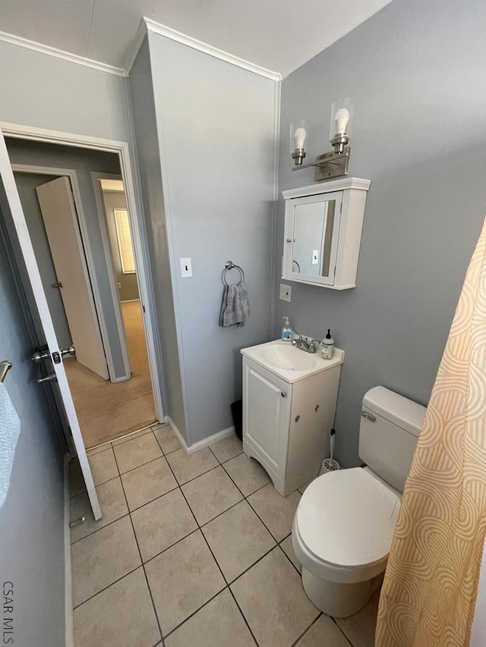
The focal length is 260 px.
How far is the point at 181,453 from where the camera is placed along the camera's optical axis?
1928 mm

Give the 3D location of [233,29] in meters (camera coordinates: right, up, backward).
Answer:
(-0.04, 1.36, -1.22)

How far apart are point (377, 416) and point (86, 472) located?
4.78 feet

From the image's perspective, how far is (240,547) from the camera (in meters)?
1.34

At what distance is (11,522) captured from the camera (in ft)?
2.39

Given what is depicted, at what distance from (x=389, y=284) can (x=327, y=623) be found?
1.47m

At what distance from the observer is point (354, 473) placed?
1.25m

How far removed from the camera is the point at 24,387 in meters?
1.13

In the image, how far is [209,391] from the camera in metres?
1.90

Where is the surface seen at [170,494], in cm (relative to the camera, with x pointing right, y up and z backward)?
(-44, -105, -162)

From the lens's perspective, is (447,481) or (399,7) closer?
(447,481)

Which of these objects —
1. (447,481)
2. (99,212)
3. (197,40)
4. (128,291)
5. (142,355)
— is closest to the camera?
(447,481)

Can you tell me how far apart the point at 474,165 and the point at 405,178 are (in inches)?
9.3

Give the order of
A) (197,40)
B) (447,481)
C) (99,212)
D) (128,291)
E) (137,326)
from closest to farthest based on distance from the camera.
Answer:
(447,481)
(197,40)
(99,212)
(137,326)
(128,291)

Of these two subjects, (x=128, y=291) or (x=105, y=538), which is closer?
(x=105, y=538)

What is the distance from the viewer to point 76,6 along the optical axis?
1086 mm

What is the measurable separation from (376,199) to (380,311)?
53cm

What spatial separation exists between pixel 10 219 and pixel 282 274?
1.38m

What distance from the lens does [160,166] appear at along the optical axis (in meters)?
1.39

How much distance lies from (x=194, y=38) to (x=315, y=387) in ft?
6.13

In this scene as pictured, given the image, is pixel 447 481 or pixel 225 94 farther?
pixel 225 94

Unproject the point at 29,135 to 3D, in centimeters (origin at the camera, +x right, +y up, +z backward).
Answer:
(-111, 98, -138)

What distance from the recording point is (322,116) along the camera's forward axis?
4.66ft
